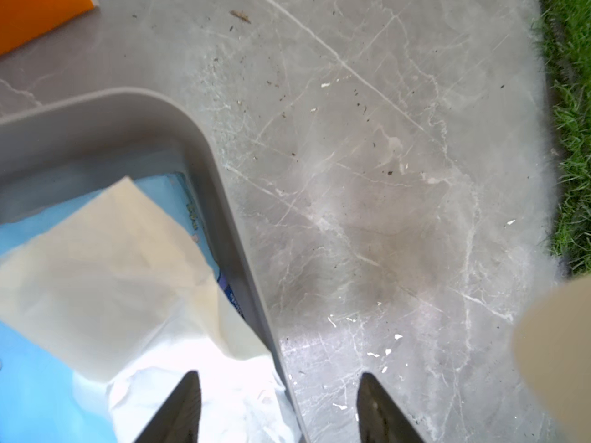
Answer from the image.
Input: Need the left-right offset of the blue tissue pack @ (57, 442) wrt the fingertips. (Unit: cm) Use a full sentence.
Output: The side offset from the fingertips to the blue tissue pack @ (57, 442) works out to 8.8 cm left.
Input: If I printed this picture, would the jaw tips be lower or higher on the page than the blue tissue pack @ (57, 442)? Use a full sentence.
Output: The jaw tips are higher in the picture.
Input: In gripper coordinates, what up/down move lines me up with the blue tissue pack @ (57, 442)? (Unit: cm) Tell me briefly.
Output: You'd move 4.4 cm down.
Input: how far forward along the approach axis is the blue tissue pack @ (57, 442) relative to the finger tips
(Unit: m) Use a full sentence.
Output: Moving straight along its axis, the tool tip reaches the level of the blue tissue pack @ (57, 442) after 0.009 m.
